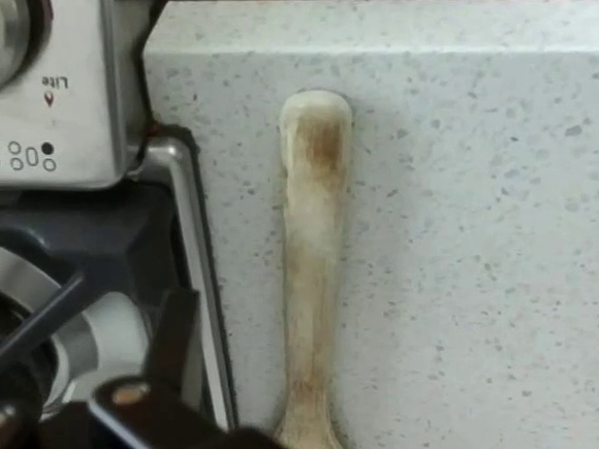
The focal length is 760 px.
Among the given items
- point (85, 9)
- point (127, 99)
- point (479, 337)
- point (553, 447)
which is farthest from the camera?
point (553, 447)

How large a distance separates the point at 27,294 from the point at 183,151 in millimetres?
125

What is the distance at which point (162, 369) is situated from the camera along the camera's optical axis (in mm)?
124

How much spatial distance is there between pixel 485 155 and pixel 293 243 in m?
0.08

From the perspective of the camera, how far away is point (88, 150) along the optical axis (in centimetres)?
24.5

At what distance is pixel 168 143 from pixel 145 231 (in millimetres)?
32

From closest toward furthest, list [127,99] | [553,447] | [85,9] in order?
[85,9]
[127,99]
[553,447]

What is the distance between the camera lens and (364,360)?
349mm

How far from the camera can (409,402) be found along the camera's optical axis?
368mm

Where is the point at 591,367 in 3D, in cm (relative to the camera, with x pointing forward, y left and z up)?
(33.9, -12.7, -6.3)

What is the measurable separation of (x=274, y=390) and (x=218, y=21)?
18.9cm

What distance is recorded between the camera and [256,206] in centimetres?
29.3

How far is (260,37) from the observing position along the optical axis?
0.824ft

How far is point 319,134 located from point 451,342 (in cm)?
13.0

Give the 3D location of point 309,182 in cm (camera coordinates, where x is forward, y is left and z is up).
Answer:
(26.7, -0.3, 1.5)

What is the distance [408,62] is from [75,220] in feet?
0.41

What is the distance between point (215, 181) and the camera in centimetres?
28.6

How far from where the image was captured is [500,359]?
1.119ft

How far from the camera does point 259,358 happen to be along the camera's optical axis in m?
0.35

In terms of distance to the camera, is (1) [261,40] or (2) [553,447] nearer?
(1) [261,40]

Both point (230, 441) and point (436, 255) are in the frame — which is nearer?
point (230, 441)

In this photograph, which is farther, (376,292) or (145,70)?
(376,292)

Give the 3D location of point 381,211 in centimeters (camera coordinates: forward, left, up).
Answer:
(29.0, -3.1, 0.5)
